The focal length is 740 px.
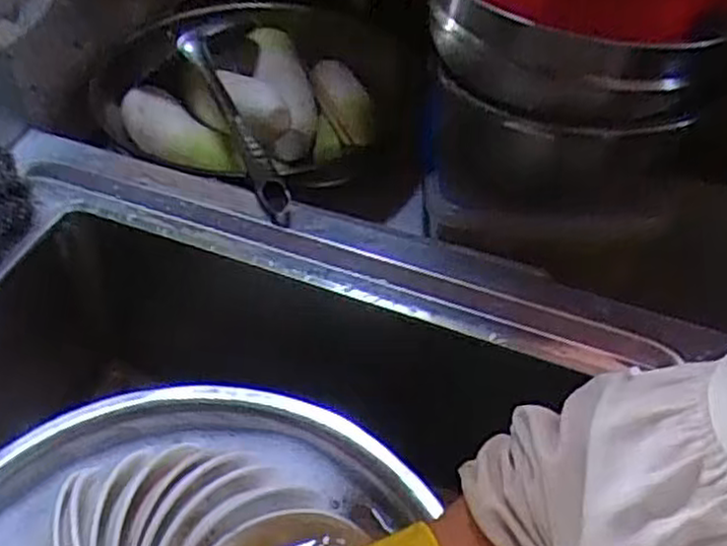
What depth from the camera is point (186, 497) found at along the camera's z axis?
0.61 meters

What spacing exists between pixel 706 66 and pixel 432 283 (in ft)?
0.83

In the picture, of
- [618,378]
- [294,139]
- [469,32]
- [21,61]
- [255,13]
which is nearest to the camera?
[618,378]

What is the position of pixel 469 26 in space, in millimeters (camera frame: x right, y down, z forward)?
(80, -187, 584)

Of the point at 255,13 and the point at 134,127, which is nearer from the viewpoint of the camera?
the point at 134,127

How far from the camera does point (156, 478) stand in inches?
24.63

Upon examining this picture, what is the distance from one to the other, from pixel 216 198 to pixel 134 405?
202 millimetres

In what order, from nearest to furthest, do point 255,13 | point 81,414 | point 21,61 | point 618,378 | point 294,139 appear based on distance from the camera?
point 618,378, point 81,414, point 21,61, point 294,139, point 255,13

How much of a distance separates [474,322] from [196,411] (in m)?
0.26

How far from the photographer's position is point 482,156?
0.65 meters

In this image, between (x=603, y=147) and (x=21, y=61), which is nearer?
(x=603, y=147)

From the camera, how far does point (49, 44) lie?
777 mm

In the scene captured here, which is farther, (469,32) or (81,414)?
(81,414)

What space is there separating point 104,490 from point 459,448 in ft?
1.00

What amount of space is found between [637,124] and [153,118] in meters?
0.55

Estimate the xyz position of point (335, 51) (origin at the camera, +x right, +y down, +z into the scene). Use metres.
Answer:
(-0.040, -0.303, 1.036)

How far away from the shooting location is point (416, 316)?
1.985 ft

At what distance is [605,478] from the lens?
0.31 meters

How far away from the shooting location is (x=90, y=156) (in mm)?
717

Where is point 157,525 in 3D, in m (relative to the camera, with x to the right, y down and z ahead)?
(-0.172, 0.211, 0.600)

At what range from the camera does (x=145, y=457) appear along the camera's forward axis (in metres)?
0.64

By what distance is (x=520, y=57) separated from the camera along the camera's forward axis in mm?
552

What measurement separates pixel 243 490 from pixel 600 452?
0.37 metres
